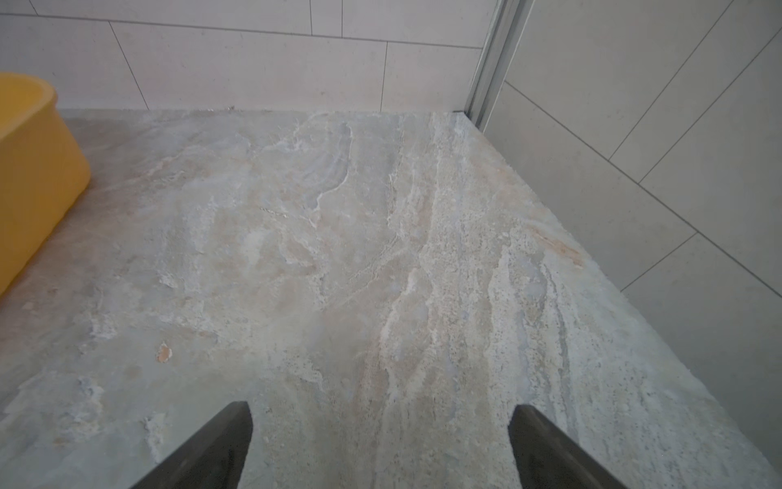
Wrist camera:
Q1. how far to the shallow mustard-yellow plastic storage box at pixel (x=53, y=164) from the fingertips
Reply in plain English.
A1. Around 11.5in to the shallow mustard-yellow plastic storage box.

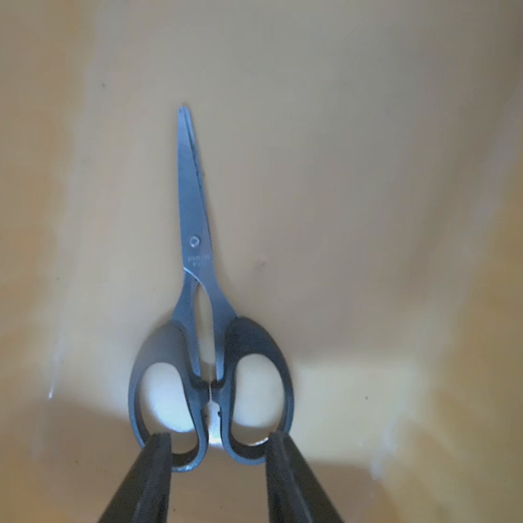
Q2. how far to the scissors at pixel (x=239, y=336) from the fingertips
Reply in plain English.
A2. Around 1.4in to the scissors.

